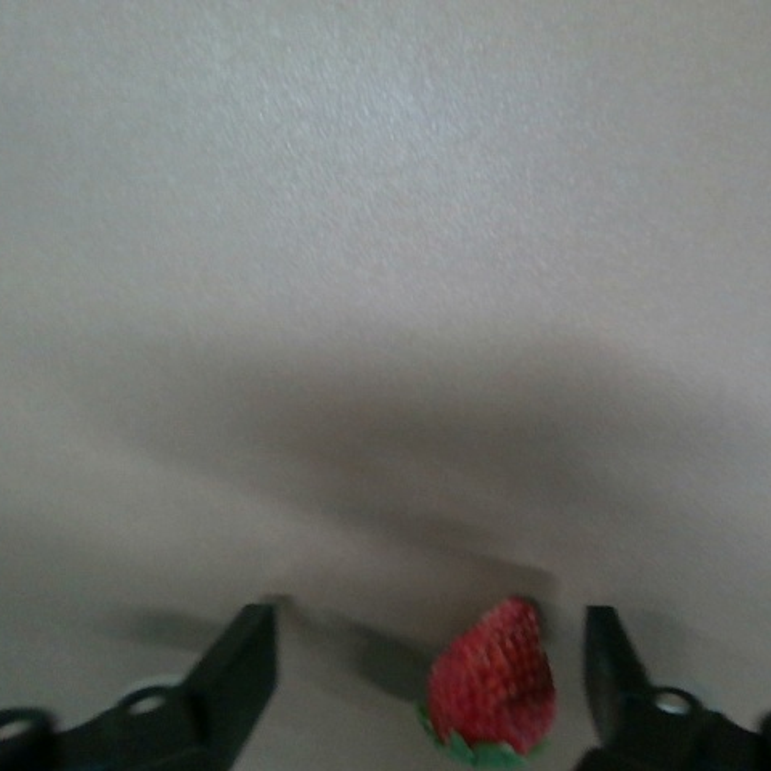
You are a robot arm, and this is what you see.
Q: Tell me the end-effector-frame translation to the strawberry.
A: right by 1.5cm; down by 0.4cm; back by 3.1cm
